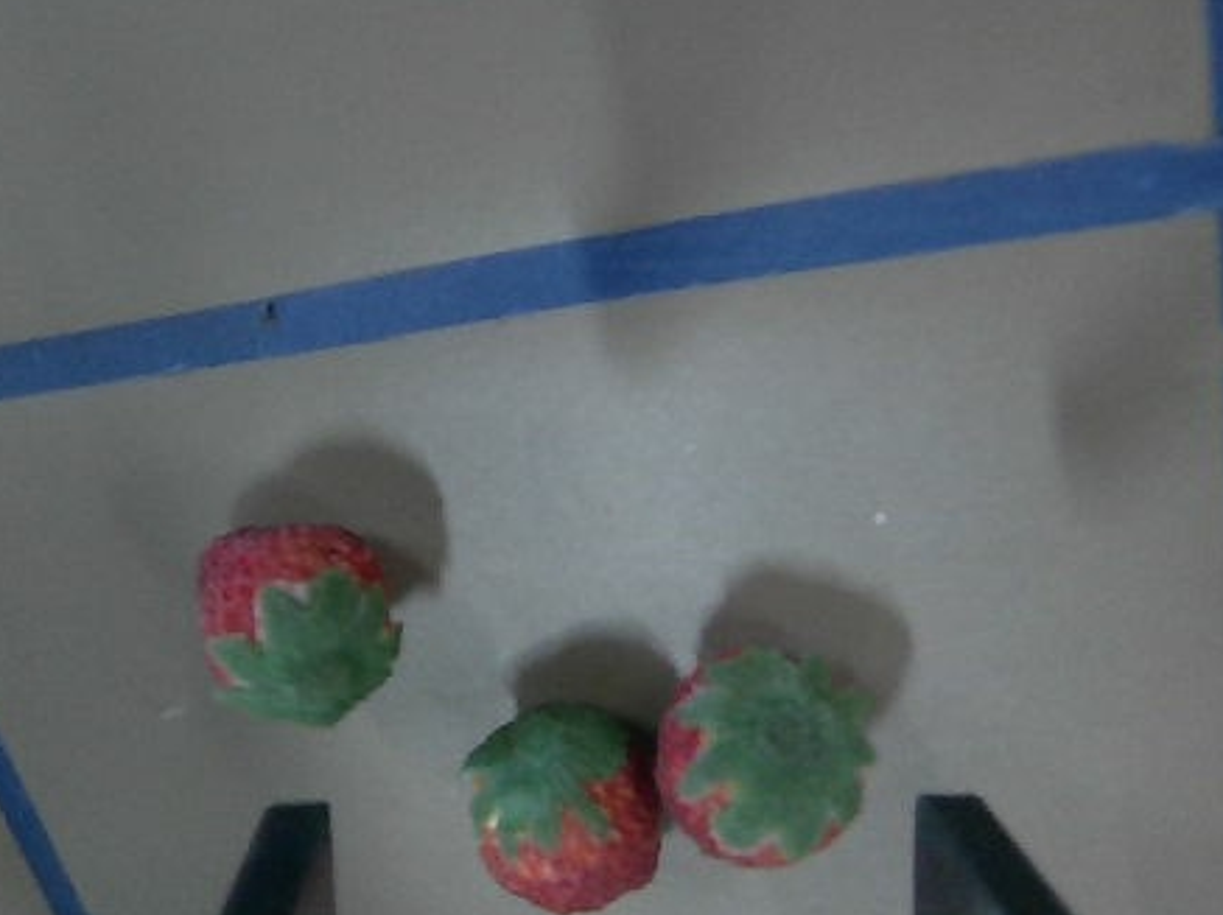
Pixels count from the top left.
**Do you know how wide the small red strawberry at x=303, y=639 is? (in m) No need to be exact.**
About 0.03 m.

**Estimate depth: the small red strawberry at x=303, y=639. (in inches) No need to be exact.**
About 8 in.

